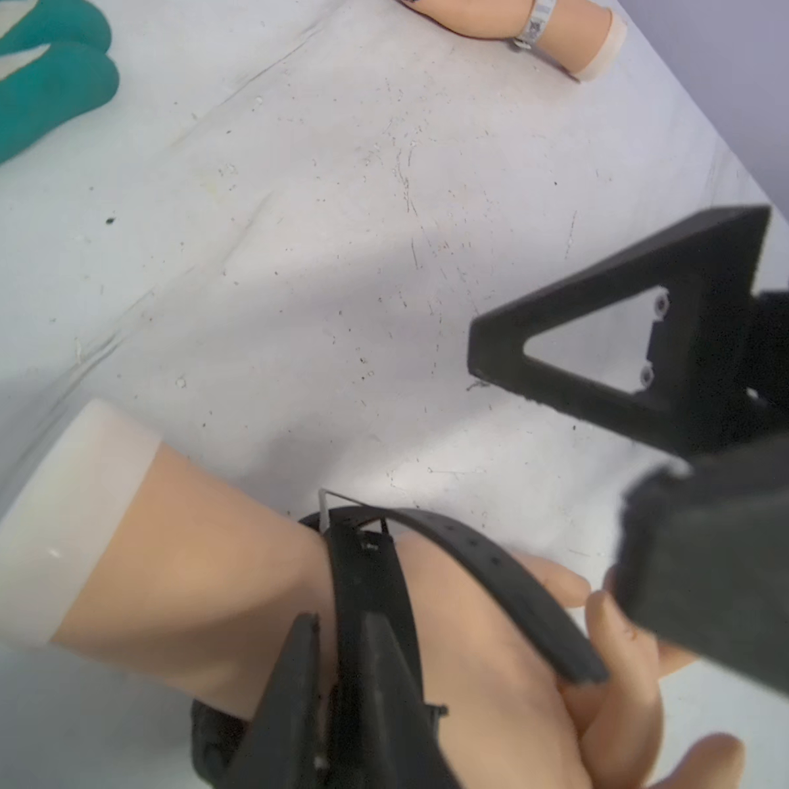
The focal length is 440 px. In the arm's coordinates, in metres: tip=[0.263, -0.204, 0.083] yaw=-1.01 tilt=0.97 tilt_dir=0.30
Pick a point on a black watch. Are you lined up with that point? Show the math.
Black watch: at (363, 595)
Spot straight below the gripper: (340, 639)
Error right in the image ≈ 0.008 m
Error up in the image ≈ 0.009 m
Image right, in the arm's axes = (cos(yaw), sin(yaw)) = (cos(-1.01), sin(-1.01)) = (0.532, -0.847)
Image up, in the arm's axes = (-sin(yaw), cos(yaw)) = (0.847, 0.532)
Move = error right × image right + error up × image up = 0.008 × (0.532, -0.847) + 0.009 × (0.847, 0.532) = (0.012, -0.002) m
Target = tip + move = (0.263, -0.204) + (0.012, -0.002) = (0.275, -0.206) m
Distance to move = √(0.012² + (-0.002)²) = 0.012 m
Lined up (within 0.02 m)? 0.012 < 0.02, so yes
